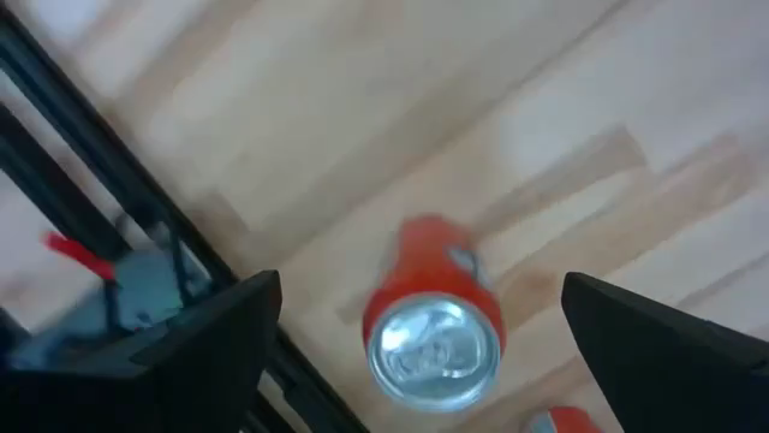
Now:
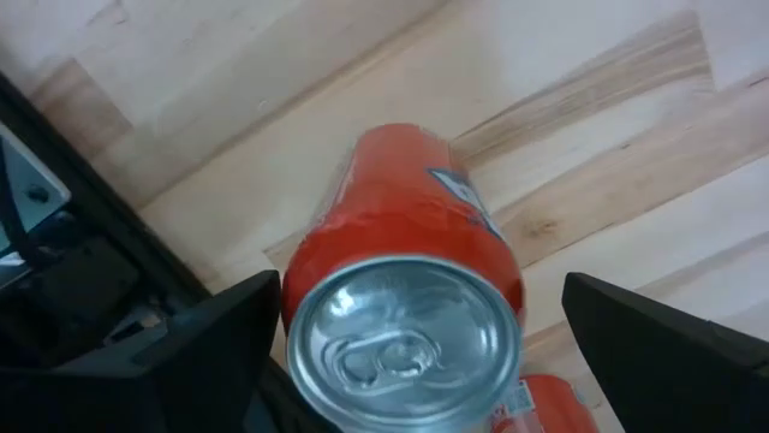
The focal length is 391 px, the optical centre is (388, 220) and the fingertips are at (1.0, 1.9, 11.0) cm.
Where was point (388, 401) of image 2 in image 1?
[426, 387]
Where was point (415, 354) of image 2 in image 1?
[439, 353]
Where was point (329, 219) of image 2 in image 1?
[386, 280]
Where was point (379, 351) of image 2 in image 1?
[419, 353]
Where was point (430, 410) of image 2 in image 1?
[449, 388]
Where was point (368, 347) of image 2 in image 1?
[413, 351]
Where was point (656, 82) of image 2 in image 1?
[609, 171]
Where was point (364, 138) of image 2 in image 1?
[405, 227]
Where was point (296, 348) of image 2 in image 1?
[373, 356]
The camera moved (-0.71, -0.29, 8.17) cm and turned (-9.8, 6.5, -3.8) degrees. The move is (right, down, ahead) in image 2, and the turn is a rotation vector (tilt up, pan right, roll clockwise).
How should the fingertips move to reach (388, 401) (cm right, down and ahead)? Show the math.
Match in image 1: (426, 387)
Lens distortion: small
With the camera's turn undone = (426, 387) rotated by (9.8, -6.5, 3.8) degrees = (372, 313)
Parallax in y = 313 - 401 = -88 px
Pixels from centre = 313 - 220 = 93 px
Depth = (focal length * move down - pixels from centre * move ahead) / parallax = (391 * (-0.29) - 93 * 8.17) / (-88) = (-113.39 - 759.81) / (-88) = -873.2 / (-88) = 9.9 cm
Right of the camera = (x - centre x) * depth / focal length = (388 - 388) * 9.9 / 391 = 0.0 cm
Down from the camera = (y - centre y) * depth / focal length = (401 - 220) * 9.9 / 391 = 4.6 cm
Offset = (right, down, depth) - fingertips = (0.0, 4.6, 9.9) - (1.0, 1.9, 11.0) = (-1.0, 2.7, -1.1) cm
Would closing now pinch that exact spot? no
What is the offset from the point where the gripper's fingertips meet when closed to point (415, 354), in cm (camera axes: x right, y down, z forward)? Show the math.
Match in image 1: (439, 353)
Lens distortion: small
With the camera's turn undone = (439, 353) rotated by (9.8, -6.5, 3.8) degrees = (387, 283)
Parallax in y = 283 - 354 = -71 px
Pixels from centre = 283 - 220 = 63 px
Depth = (focal length * move down - pixels from centre * move ahead) / parallax = (391 * (-0.29) - 63 * 8.17) / (-71) = (-113.39 - 514.71) / (-71) = -628.1 / (-71) = 8.8 cm
Right of the camera = (x - centre x) * depth / focal length = (415 - 388) * 8.8 / 391 = 0.6 cm
Down from the camera = (y - centre y) * depth / focal length = (354 - 220) * 8.8 / 391 = 3.0 cm
Offset = (right, down, depth) - fingertips = (0.6, 3.0, 8.8) - (1.0, 1.9, 11.0) = (-0.4, 1.1, -2.2) cm
Would closing now pinch that exact spot? yes
